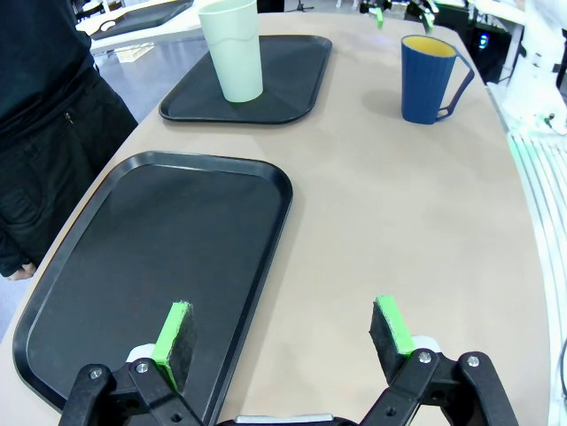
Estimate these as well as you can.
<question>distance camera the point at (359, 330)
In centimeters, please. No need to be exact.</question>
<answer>Its depth is about 27 centimeters.</answer>
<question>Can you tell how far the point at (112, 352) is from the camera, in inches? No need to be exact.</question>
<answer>Close to 10 inches.</answer>
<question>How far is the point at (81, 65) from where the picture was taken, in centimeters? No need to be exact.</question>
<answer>It's 43 centimeters away.</answer>
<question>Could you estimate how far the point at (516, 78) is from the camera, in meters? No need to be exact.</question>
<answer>Roughly 0.60 meters.</answer>
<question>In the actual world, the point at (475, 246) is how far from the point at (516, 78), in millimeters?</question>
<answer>Approximately 609 millimeters.</answer>
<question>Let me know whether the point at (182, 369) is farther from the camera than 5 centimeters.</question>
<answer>Yes</answer>
